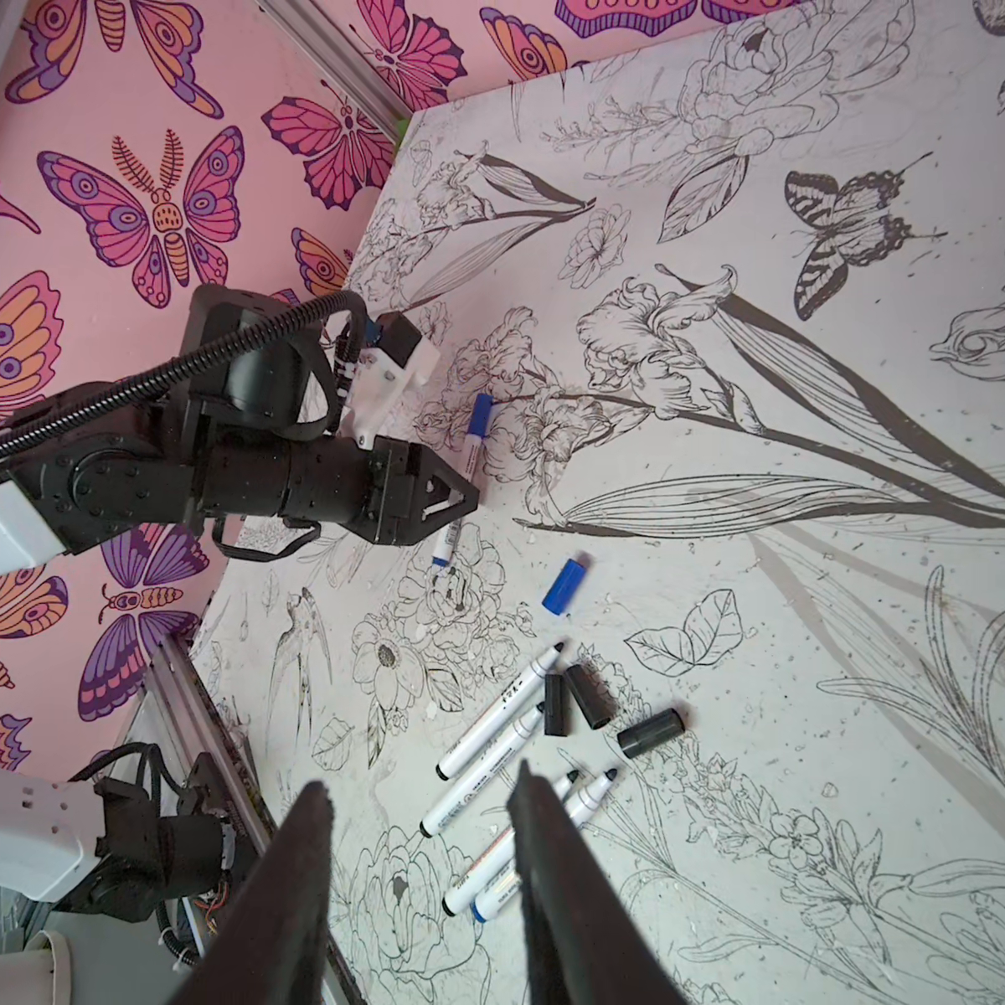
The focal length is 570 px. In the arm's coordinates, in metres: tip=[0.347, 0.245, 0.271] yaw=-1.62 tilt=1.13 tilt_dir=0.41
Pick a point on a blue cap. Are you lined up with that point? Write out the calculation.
Blue cap: pixel (560, 595)
Going straight down, the gripper lands at: (797, 802)
Error right in the picture ≈ -0.102 m
Error up in the picture ≈ 0.114 m
Picture right, in the arm's axes = (cos(yaw), sin(yaw)) = (cos(-1.62), sin(-1.62)) = (-0.049, -0.999)
Picture up, in the arm's axes = (-sin(yaw), cos(yaw)) = (0.999, -0.049)
Move = error right × picture right + error up × picture up = -0.102 × (-0.049, -0.999) + 0.114 × (0.999, -0.049) = (0.119, 0.096) m
Target = tip + move = (0.347, 0.245) + (0.119, 0.096) = (0.466, 0.341) m
Distance to move = √(0.119² + 0.096²) = 0.153 m
Lined up (within 0.02 m)? 0.153 ≥ 0.02, so no
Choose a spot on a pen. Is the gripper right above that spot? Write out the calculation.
Pen: pixel (521, 693)
Going straight down, the gripper lands at: (797, 802)
Error right in the picture ≈ -0.138 m
Error up in the picture ≈ 0.060 m
Picture right, in the arm's axes = (cos(yaw), sin(yaw)) = (cos(-1.62), sin(-1.62)) = (-0.049, -0.999)
Picture up, in the arm's axes = (-sin(yaw), cos(yaw)) = (0.999, -0.049)
Move = error right × picture right + error up × picture up = -0.138 × (-0.049, -0.999) + 0.060 × (0.999, -0.049) = (0.067, 0.135) m
Target = tip + move = (0.347, 0.245) + (0.067, 0.135) = (0.414, 0.380) m
Distance to move = √(0.067² + 0.135²) = 0.151 m
Lined up (within 0.02 m)? 0.151 ≥ 0.02, so no
